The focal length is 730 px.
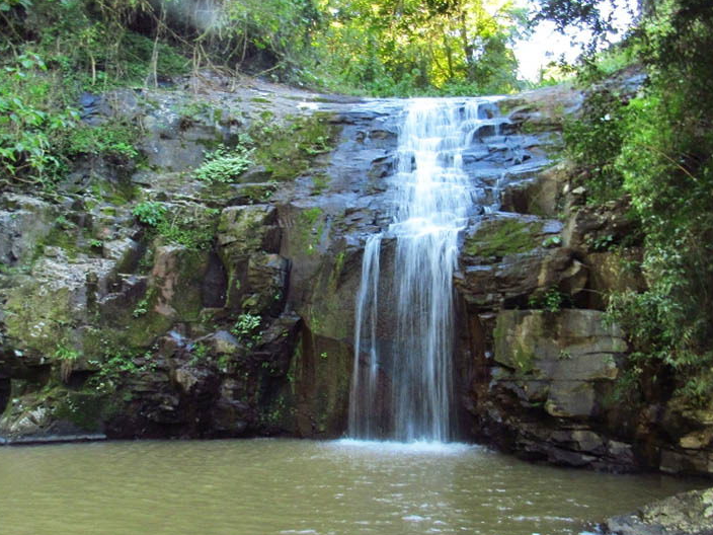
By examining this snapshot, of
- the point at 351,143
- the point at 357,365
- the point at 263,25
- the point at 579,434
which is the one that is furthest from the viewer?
the point at 263,25

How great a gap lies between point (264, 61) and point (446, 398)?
1117 cm

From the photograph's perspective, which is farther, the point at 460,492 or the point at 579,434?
the point at 579,434

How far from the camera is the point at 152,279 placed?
464 inches

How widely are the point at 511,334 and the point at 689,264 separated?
2.93 metres

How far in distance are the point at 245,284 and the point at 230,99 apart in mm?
5129

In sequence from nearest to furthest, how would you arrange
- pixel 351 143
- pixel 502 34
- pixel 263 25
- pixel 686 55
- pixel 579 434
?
pixel 686 55 < pixel 579 434 < pixel 351 143 < pixel 263 25 < pixel 502 34

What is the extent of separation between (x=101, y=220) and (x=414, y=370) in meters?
5.86

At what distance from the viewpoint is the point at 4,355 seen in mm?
10730

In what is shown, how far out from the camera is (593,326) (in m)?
8.68

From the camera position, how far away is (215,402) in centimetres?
1128

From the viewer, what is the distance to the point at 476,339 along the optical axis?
10087 millimetres

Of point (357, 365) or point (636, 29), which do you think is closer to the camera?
point (636, 29)

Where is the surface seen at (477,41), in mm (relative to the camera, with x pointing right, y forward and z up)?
(4012, 24338, 7524)

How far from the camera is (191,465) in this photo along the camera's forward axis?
344 inches

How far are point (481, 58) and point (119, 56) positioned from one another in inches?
479

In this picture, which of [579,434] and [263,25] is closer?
[579,434]

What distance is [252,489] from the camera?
7269mm

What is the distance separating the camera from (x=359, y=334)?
36.1ft

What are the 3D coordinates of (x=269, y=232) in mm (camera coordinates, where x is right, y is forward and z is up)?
(-1432, 11985, 577)

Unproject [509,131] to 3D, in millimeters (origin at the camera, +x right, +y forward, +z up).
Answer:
(2898, 13897, 2580)

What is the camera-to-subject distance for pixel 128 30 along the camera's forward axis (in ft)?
52.9

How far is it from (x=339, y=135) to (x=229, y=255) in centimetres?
380
